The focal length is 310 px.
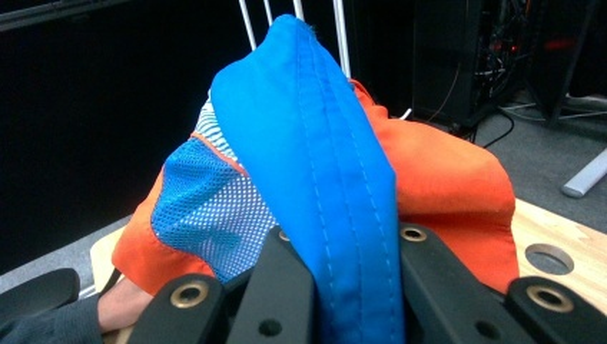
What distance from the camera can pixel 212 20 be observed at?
1198 mm

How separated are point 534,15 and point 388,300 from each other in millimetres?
2229

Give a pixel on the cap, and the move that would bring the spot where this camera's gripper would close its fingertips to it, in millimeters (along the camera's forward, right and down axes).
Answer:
(322, 187), offset (-39, -4, -3)

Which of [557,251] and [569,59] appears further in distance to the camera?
[569,59]

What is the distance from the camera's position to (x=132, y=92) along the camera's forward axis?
1170mm

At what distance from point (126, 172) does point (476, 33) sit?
168.4cm

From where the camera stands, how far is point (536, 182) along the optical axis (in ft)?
4.56

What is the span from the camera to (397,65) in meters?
1.72

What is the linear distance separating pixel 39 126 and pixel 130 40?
43.4cm

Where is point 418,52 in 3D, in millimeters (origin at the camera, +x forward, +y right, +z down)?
(1682, 628, -647)

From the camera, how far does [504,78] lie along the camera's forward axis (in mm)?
1824

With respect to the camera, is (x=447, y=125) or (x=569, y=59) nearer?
(x=569, y=59)

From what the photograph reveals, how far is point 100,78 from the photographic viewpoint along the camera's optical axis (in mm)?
1095

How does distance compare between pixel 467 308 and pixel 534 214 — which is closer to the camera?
pixel 467 308

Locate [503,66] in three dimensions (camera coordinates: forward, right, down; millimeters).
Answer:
(1780, 1154, -605)

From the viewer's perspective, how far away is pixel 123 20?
104.6 centimetres

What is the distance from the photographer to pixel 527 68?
6.177ft

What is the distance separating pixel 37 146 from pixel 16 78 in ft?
0.80
